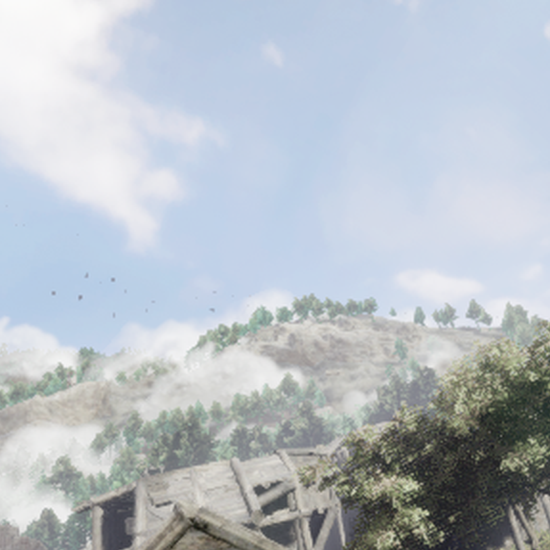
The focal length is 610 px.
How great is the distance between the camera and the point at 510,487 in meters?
21.8

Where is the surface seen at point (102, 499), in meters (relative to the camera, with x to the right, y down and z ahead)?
(-7.94, 10.56, 31.56)

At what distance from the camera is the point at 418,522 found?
829 inches

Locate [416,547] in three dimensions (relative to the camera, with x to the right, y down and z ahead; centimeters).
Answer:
(502, 921, 2159)

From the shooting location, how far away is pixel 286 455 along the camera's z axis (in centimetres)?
3251

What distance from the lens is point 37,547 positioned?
58.2 metres

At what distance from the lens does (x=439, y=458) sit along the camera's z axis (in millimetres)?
23821

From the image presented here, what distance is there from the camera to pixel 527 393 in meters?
21.8

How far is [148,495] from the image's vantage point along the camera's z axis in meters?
33.0

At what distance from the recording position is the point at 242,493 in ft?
95.1

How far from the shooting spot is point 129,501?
34.3 metres

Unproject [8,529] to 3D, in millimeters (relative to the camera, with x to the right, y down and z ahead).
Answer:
(-22902, 22162, 59375)
